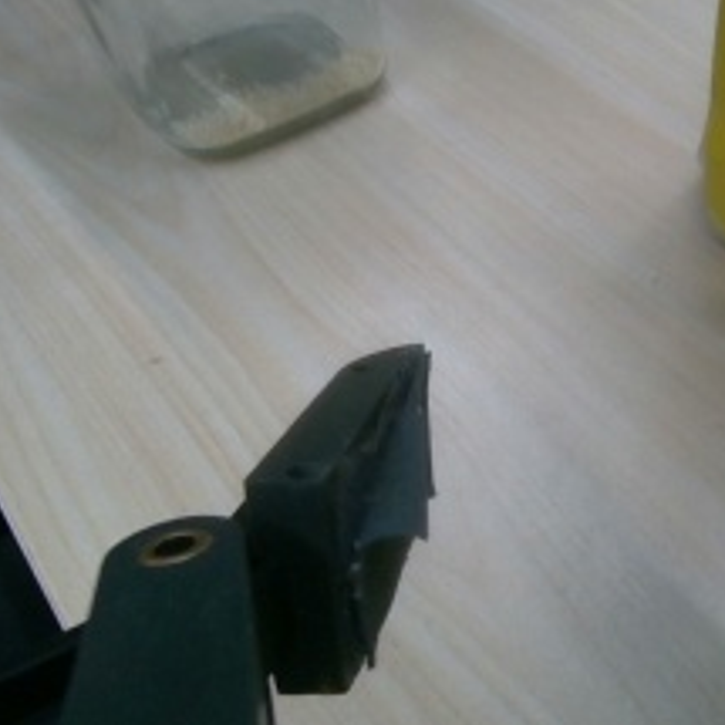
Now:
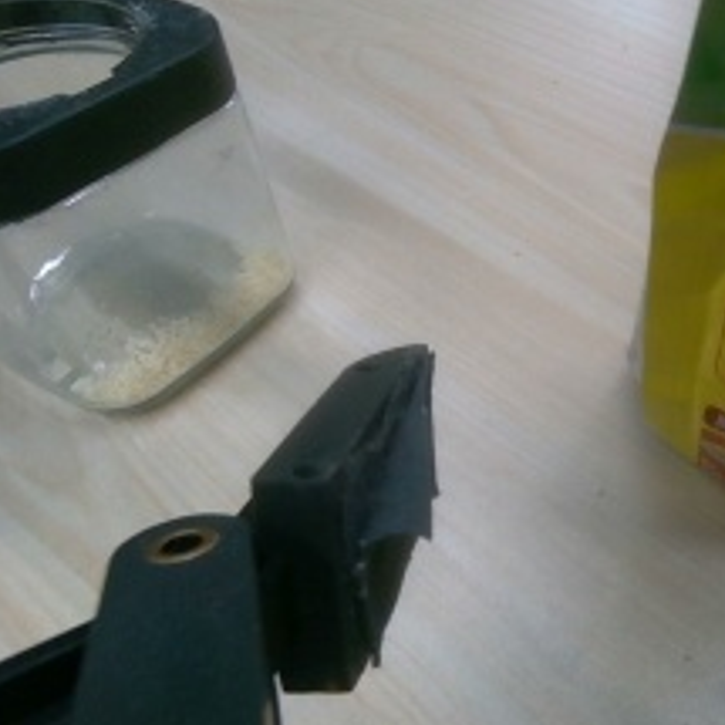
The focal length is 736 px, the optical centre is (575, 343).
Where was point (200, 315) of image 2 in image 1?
[291, 87]
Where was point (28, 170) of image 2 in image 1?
out of view
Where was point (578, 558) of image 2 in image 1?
[625, 329]
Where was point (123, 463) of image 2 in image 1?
[217, 206]
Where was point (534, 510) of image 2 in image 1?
[588, 286]
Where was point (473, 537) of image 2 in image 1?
[528, 301]
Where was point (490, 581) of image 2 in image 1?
[538, 338]
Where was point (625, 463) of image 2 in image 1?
[682, 259]
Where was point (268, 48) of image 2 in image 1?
out of view
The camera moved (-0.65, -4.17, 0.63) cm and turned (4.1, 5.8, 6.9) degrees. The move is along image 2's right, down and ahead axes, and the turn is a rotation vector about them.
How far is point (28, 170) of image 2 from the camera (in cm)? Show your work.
In image 1: out of view, so can't triangulate
Depth ≈ 14.2 cm
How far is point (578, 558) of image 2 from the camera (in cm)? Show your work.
In image 1: (625, 329)
Lens distortion: small
Corrected for the turn = (625, 329) rotated by (-4.1, -5.8, -6.9) degrees = (552, 380)
Parallax in y = 380 − 558 = -178 px
Pixels from centre = 380 − 343 = 37 px
Depth = (focal length × move down − pixels from centre × move ahead) / parallax = (736 × (-4.17) − 37 × 0.63) / (-178) = (-3069.12 − 23.31) / (-178) = -3092.43 / (-178) = 17.4 cm
